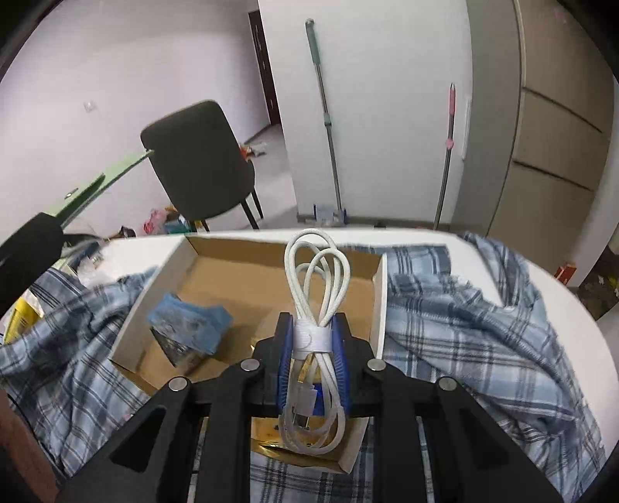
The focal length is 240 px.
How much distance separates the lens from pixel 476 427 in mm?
42

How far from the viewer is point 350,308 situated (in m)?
0.22

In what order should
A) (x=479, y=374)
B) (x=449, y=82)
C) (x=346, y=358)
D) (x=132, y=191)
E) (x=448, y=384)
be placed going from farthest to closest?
(x=132, y=191)
(x=449, y=82)
(x=479, y=374)
(x=346, y=358)
(x=448, y=384)

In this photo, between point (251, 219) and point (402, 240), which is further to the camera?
point (251, 219)

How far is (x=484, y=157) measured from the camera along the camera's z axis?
71.4cm

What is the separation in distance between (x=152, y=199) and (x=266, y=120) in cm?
264.1

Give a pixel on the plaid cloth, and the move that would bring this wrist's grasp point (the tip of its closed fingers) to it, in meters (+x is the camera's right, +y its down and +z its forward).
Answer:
[483,329], offset (0.147, 0.024, 0.026)

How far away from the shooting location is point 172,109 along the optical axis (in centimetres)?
164.7

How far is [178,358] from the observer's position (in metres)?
0.18

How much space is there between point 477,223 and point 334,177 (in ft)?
2.55

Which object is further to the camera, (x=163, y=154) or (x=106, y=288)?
(x=163, y=154)

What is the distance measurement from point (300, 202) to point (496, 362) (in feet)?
4.68

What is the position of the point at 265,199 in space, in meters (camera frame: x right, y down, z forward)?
(-0.359, -0.496, 1.925)

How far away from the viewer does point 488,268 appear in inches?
9.17

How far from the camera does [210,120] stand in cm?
73.0

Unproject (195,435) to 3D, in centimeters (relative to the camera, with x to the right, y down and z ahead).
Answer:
(-3.6, 5.7, 5.4)

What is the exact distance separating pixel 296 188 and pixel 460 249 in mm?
1234

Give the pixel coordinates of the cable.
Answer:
(314, 286)

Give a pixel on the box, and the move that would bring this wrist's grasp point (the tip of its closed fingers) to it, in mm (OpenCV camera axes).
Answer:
[247,271], offset (-72, -21, 140)

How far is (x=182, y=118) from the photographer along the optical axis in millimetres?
673
